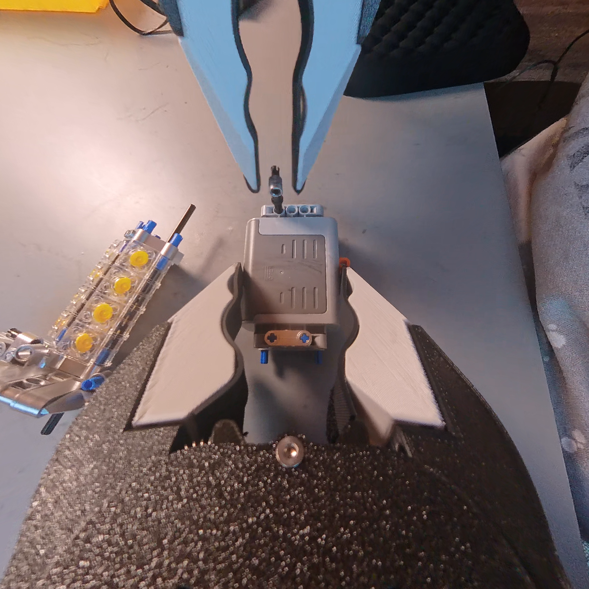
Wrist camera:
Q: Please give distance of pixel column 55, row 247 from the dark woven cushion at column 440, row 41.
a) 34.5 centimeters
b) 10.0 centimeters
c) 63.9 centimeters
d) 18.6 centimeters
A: a
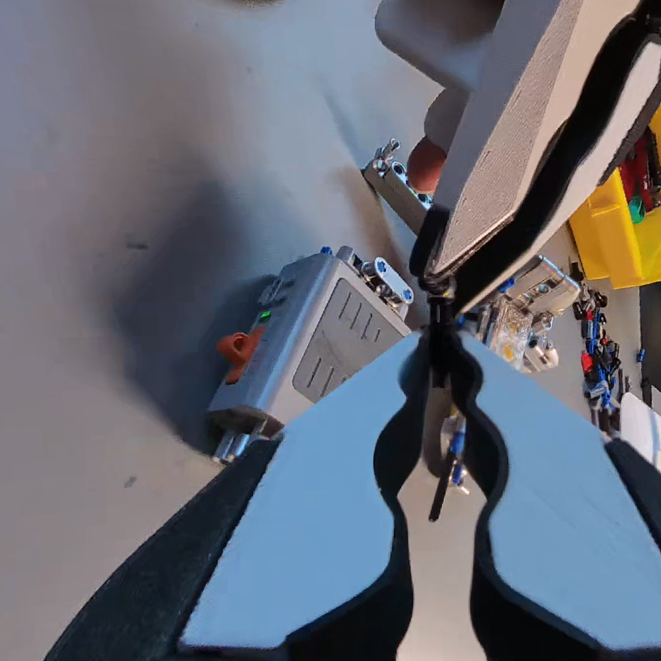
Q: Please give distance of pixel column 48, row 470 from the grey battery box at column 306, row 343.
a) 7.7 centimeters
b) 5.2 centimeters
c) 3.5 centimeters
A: a
